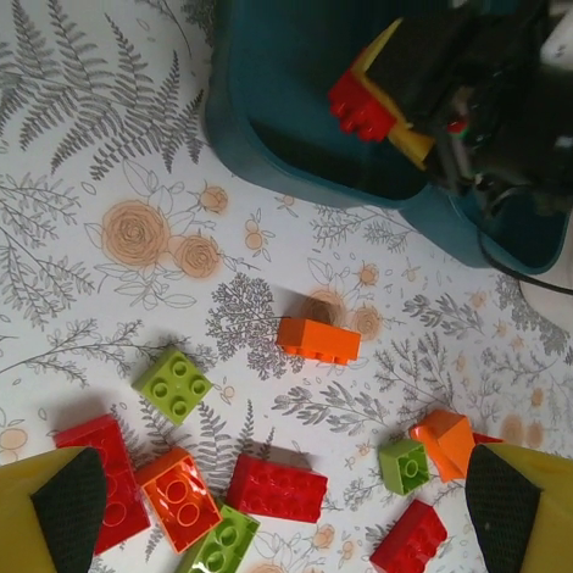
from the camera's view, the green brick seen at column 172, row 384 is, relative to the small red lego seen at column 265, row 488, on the left.
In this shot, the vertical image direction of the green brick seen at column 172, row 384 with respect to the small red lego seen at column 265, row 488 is up.
